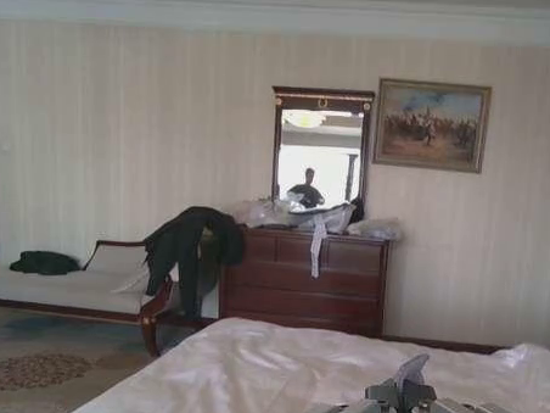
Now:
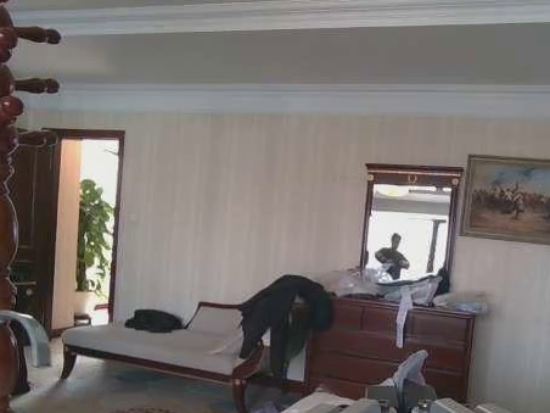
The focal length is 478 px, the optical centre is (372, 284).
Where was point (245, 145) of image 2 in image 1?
[135, 64]
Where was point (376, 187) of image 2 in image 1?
[286, 113]
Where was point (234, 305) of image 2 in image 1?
[137, 242]
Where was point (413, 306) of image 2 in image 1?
[327, 235]
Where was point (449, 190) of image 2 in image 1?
[361, 116]
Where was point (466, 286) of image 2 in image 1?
[380, 214]
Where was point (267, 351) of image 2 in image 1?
[176, 287]
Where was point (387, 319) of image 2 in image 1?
[302, 250]
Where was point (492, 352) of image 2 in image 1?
[406, 279]
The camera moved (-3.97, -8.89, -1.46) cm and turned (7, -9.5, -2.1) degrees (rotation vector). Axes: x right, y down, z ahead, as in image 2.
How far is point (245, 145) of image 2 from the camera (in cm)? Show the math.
Same point in image 1: (135, 64)
Lens distortion: small
Corrected for the turn = (135, 64) rotated by (-7, 9.5, 2.1) degrees = (241, 136)
Parallax in y = 136 - 145 = -9 px, too small to triangulate
Depth ~ 408.7 cm
